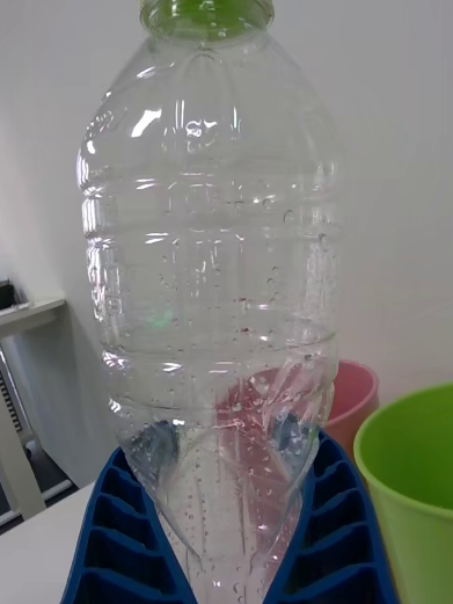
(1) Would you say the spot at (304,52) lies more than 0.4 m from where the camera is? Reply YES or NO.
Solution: YES.
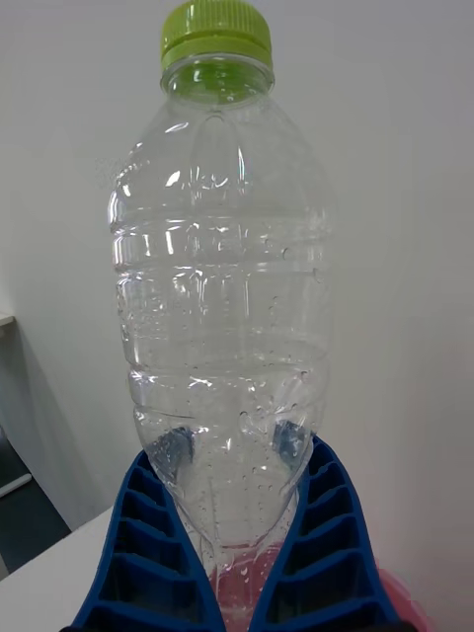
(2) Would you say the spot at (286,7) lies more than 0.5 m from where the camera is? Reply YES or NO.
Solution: NO.
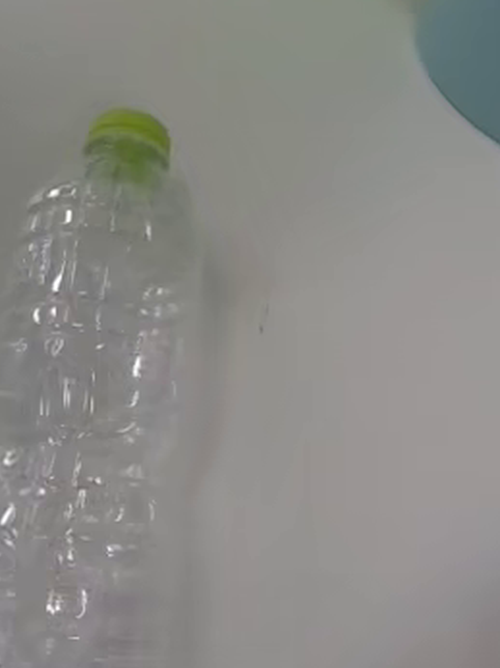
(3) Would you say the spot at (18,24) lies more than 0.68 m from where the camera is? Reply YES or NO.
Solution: NO.
